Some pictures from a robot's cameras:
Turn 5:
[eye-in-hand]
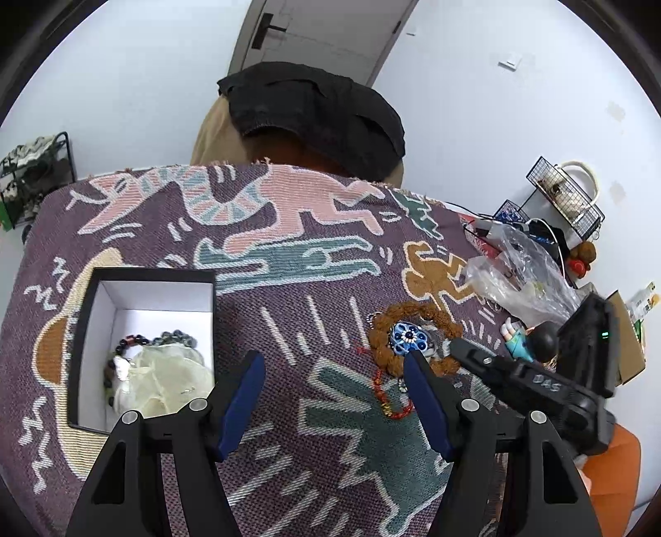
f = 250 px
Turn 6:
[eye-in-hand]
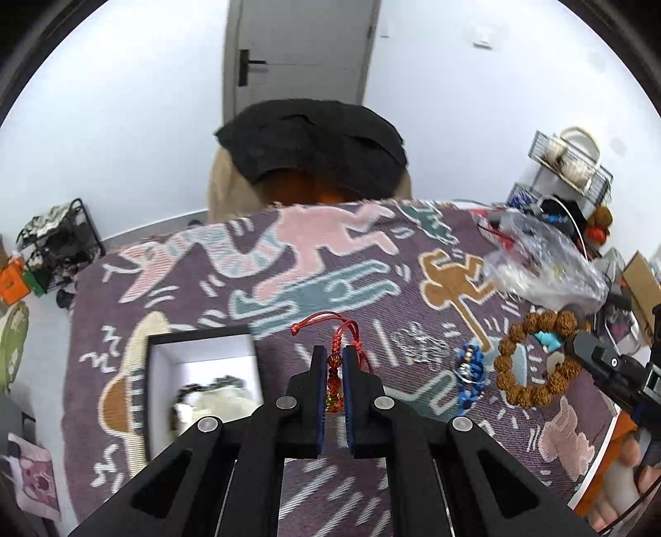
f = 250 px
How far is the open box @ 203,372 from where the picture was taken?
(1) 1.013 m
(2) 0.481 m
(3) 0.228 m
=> 3
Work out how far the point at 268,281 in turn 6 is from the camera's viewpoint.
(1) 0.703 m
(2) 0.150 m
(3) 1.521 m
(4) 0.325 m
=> 4
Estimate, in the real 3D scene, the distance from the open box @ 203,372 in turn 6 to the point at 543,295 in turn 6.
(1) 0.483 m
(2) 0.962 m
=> 1
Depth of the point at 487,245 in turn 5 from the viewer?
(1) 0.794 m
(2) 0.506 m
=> 2
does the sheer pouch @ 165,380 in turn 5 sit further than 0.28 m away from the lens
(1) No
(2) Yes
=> 1
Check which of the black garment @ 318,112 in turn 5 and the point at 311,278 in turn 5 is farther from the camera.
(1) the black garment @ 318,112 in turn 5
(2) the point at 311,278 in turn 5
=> 1
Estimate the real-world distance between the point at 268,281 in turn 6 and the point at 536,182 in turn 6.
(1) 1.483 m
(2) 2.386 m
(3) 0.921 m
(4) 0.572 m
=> 3
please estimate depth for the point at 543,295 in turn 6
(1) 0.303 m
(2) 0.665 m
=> 1
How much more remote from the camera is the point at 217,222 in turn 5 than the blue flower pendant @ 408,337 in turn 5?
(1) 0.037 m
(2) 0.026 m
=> 1
